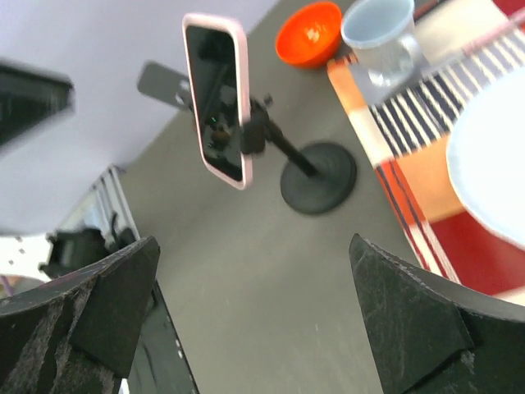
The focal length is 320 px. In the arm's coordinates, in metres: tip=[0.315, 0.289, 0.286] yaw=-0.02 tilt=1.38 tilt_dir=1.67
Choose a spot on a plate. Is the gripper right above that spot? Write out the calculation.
Plate: at (486, 149)
Spot straight below the gripper: (380, 314)
Error right in the picture ≈ 0.140 m
Error up in the picture ≈ 0.151 m
Picture right, in the arm's axes = (cos(yaw), sin(yaw)) = (cos(-0.02), sin(-0.02)) = (1.000, -0.020)
Picture up, in the arm's axes = (-sin(yaw), cos(yaw)) = (0.020, 1.000)
Move = error right * picture right + error up * picture up = 0.140 * (1.000, -0.020) + 0.151 * (0.020, 1.000) = (0.143, 0.148) m
Target = tip + move = (0.315, 0.289) + (0.143, 0.148) = (0.458, 0.437) m
Distance to move = sqrt(0.143^2 + 0.148^2) = 0.206 m
Lined up (within 0.02 m)? 0.206 >= 0.02, so no
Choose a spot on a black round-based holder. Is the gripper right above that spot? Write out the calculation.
Black round-based holder: at (320, 172)
Spot straight below the gripper: (380, 314)
Error right in the picture ≈ -0.047 m
Error up in the picture ≈ 0.185 m
Picture right, in the arm's axes = (cos(yaw), sin(yaw)) = (cos(-0.02), sin(-0.02)) = (1.000, -0.020)
Picture up, in the arm's axes = (-sin(yaw), cos(yaw)) = (0.020, 1.000)
Move = error right * picture right + error up * picture up = -0.047 * (1.000, -0.020) + 0.185 * (0.020, 1.000) = (-0.043, 0.186) m
Target = tip + move = (0.315, 0.289) + (-0.043, 0.186) = (0.272, 0.475) m
Distance to move = sqrt((-0.043)^2 + 0.186^2) = 0.191 m
Lined up (within 0.02 m)? 0.191 >= 0.02, so no
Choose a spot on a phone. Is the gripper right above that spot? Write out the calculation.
Phone: at (216, 44)
Spot straight below the gripper: (380, 314)
Error right in the picture ≈ -0.046 m
Error up in the picture ≈ 0.179 m
Picture right, in the arm's axes = (cos(yaw), sin(yaw)) = (cos(-0.02), sin(-0.02)) = (1.000, -0.020)
Picture up, in the arm's axes = (-sin(yaw), cos(yaw)) = (0.020, 1.000)
Move = error right * picture right + error up * picture up = -0.046 * (1.000, -0.020) + 0.179 * (0.020, 1.000) = (-0.042, 0.180) m
Target = tip + move = (0.315, 0.289) + (-0.042, 0.180) = (0.273, 0.469) m
Distance to move = sqrt((-0.042)^2 + 0.180^2) = 0.185 m
Lined up (within 0.02 m)? 0.185 >= 0.02, so no
